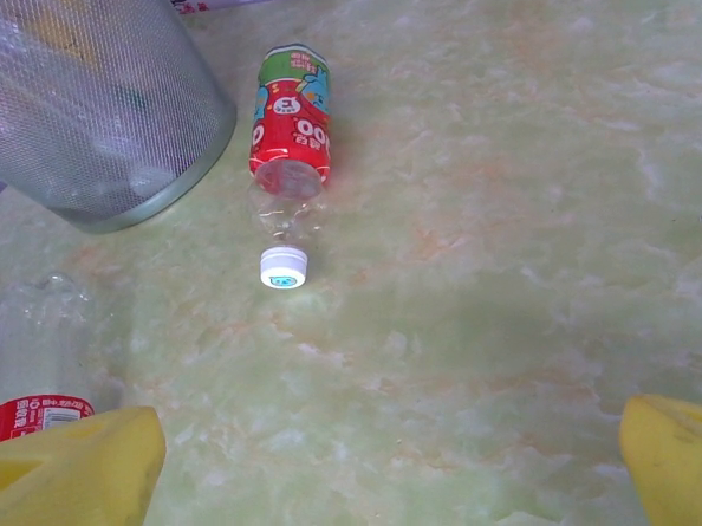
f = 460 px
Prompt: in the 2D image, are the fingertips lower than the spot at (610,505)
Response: No.

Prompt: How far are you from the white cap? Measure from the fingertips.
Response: Around 21.7cm.

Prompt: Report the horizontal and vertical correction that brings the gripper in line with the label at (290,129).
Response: Left 6.8cm, up 0.7cm.

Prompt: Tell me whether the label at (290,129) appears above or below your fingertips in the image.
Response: Above.

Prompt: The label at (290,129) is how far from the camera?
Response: Around 33.4cm.

